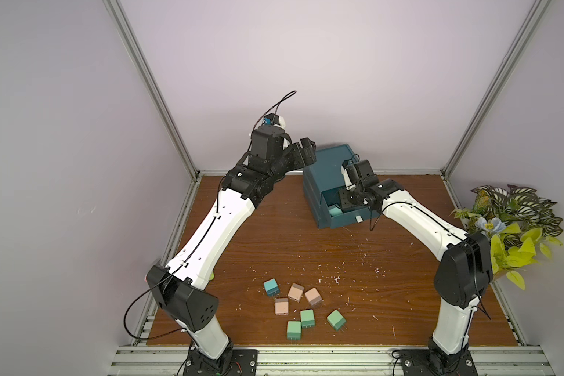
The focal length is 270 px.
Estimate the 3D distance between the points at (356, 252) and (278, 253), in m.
0.288
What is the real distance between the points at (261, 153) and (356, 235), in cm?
61.1
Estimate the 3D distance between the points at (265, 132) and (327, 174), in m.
0.411
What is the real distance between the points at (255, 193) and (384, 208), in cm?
30.6
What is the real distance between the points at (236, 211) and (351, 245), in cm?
61.0
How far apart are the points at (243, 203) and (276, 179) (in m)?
0.123
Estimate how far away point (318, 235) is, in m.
1.030
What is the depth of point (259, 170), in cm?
55.8
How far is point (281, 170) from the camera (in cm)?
60.5
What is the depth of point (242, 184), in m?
0.516
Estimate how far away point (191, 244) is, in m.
0.462
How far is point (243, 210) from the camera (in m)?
0.503
